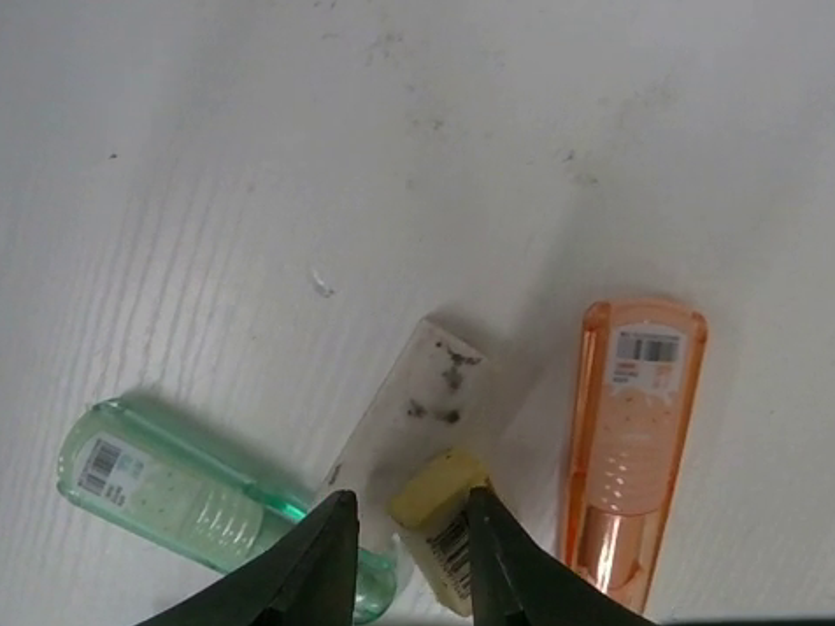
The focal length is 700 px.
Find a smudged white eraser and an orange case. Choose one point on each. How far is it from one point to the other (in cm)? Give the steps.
Smudged white eraser: at (407, 400), depth ≈ 15.8 cm
Orange case: at (630, 444), depth ≈ 15.6 cm
Gap in the image plane ≈ 5.1 cm
Depth gap = 15.8 − 15.6 = 0.2 cm
Total distance = √(gap in the image plane² + depth gap²) = √(5.1² + 0.2²) = 5.1 cm
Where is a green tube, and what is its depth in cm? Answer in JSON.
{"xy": [188, 491], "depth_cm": 16.1}
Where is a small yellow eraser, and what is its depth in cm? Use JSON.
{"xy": [437, 495], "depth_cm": 15.1}
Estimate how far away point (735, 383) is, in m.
0.165
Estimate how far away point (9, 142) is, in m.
0.155
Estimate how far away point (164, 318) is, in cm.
16.3
